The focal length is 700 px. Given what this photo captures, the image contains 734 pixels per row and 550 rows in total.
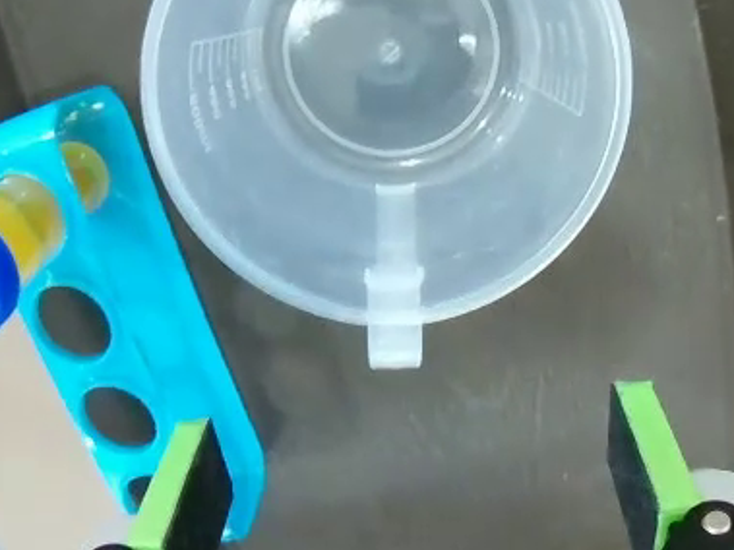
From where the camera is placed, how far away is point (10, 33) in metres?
0.23

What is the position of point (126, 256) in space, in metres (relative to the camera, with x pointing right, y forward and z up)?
(-0.080, 0.224, 0.005)

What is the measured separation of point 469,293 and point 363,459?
17.6cm

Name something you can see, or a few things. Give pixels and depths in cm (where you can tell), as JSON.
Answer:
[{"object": "beaker", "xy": [388, 68]}, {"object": "rack", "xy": [103, 310], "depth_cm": 21.2}]

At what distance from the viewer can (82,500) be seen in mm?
326

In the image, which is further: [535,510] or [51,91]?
[535,510]

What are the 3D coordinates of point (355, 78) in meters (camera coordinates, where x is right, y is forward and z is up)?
(-0.004, 0.235, 0.067)

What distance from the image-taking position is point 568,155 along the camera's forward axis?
0.492 ft

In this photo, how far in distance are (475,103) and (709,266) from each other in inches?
4.59

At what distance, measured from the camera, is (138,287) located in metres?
0.23

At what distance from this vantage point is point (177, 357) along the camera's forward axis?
0.24 meters

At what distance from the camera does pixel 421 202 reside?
0.652ft

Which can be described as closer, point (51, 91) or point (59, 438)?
point (51, 91)

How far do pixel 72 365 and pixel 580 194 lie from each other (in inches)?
6.64

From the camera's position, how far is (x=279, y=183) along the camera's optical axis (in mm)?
171

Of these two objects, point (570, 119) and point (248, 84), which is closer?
point (570, 119)

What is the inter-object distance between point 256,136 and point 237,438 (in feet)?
0.48

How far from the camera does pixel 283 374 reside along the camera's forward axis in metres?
0.28
